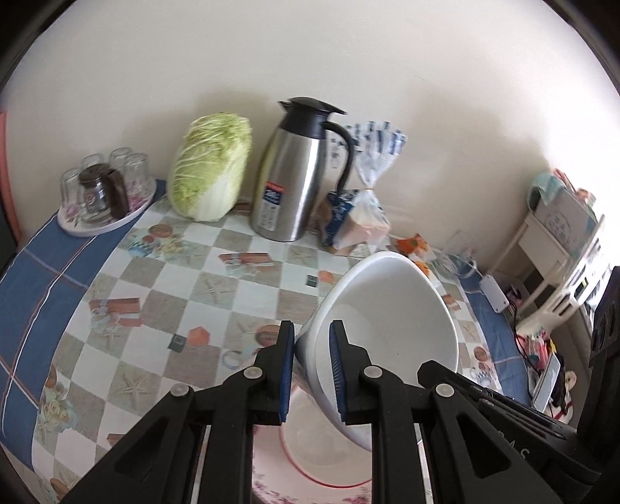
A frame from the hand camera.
point (408, 353) z-depth (mm): 154
point (478, 156) z-depth (mm): 456
point (238, 105) z-depth (mm): 408
point (448, 279) z-depth (mm): 560
point (269, 380) z-depth (mm): 77
point (250, 231) z-depth (mm): 471
